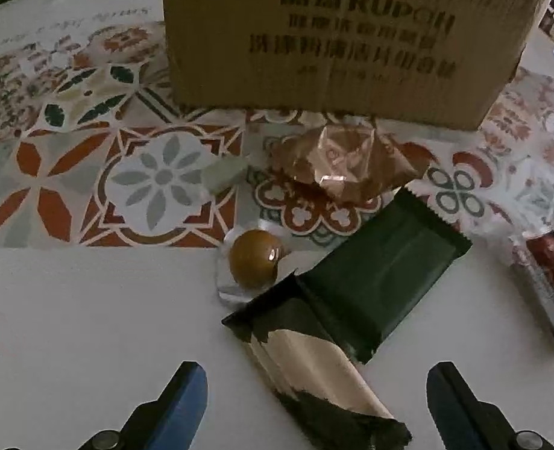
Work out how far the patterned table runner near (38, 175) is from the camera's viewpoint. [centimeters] 21.2
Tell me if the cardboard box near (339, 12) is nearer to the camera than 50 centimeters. Yep.
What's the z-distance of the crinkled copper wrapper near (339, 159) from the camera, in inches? 7.2
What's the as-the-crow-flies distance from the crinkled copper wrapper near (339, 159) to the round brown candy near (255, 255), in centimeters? 6.4
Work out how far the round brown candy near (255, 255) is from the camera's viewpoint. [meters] 0.167
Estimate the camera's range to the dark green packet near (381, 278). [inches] 6.6
